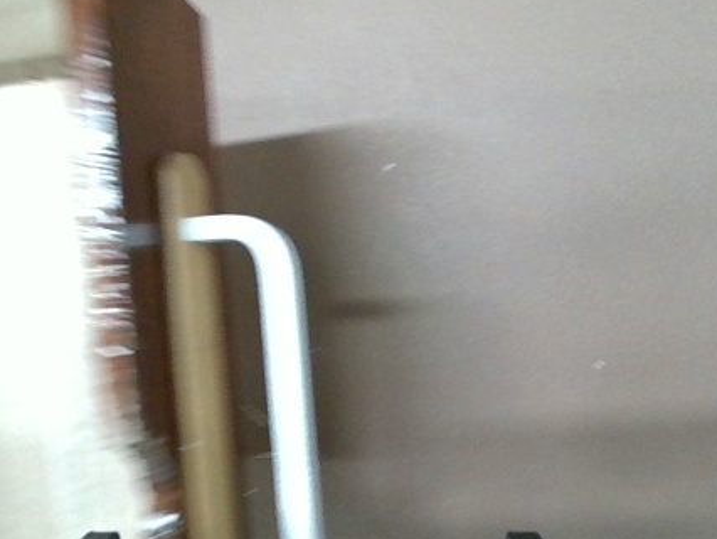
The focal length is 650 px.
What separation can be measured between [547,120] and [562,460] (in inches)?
6.54

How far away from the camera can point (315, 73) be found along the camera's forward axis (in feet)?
1.129

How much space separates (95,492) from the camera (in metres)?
0.247

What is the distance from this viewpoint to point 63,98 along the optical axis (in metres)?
0.245

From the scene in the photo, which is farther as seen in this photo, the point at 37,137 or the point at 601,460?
the point at 601,460

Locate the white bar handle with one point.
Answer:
(290, 405)

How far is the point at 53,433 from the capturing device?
25.3cm

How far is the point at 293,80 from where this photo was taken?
34.6 cm

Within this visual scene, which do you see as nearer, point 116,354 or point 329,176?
point 116,354

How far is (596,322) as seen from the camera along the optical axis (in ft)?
1.031

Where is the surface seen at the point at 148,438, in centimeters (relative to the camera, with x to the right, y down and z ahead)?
(-5.8, 4.7, 17.7)

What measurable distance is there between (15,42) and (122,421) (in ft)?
0.464

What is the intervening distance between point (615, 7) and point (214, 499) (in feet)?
0.922

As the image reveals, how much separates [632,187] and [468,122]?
0.084 metres

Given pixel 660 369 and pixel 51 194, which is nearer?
pixel 51 194

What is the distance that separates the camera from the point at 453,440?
0.328 meters

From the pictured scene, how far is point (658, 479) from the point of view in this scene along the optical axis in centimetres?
30.8

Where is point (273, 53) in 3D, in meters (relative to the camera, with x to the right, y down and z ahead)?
(-0.045, -0.113, 0.349)
